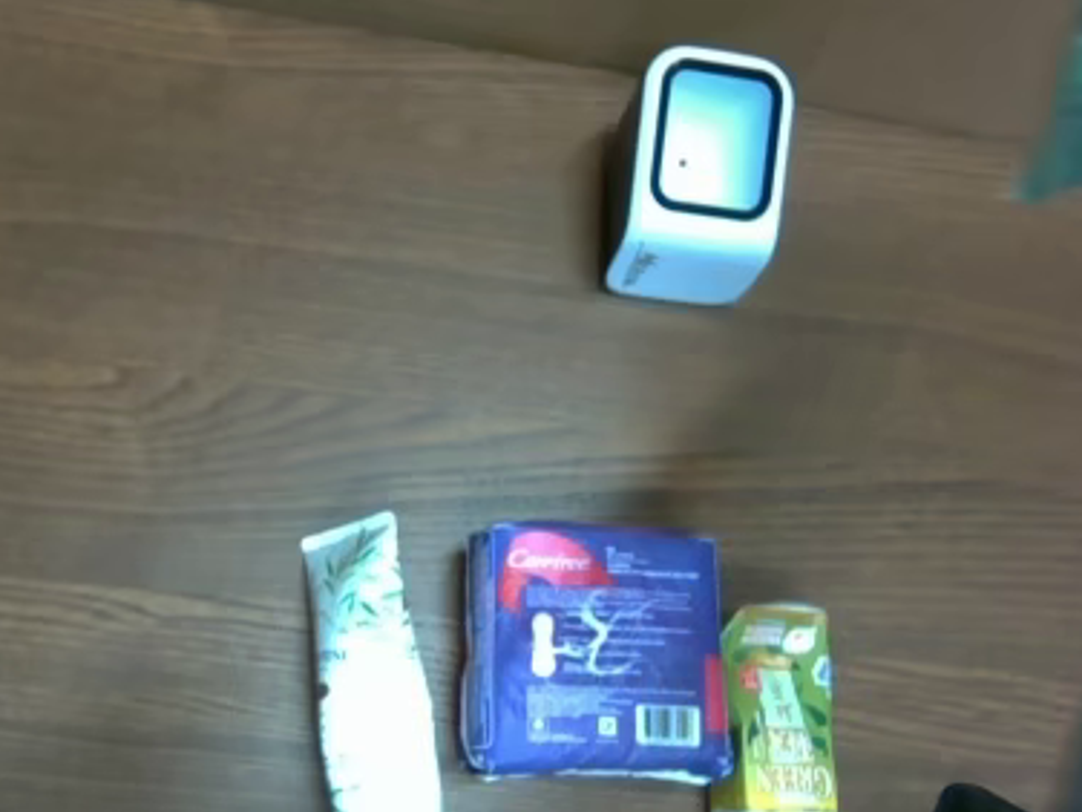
Which side of the tube is the midpoint between the tube and the tissue pack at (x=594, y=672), right or left? Answer in JSON.
Answer:
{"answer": "right"}
Knock the tissue pack into the tube: which way does the tube go on camera, left or right? Answer in JSON.
Answer:
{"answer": "left"}
